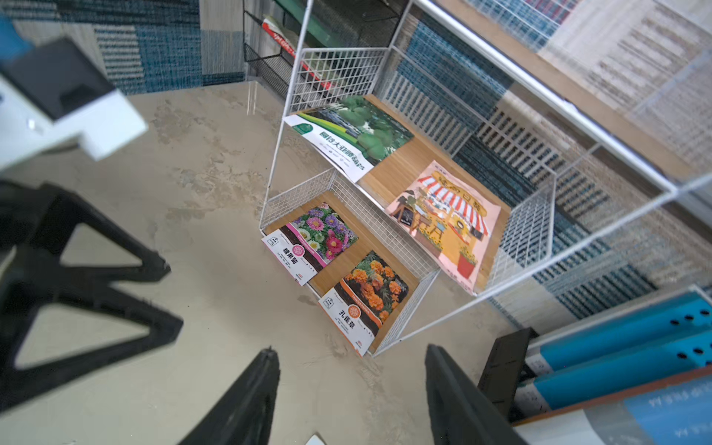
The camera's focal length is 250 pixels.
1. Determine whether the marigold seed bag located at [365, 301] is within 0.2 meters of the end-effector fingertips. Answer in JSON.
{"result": false}
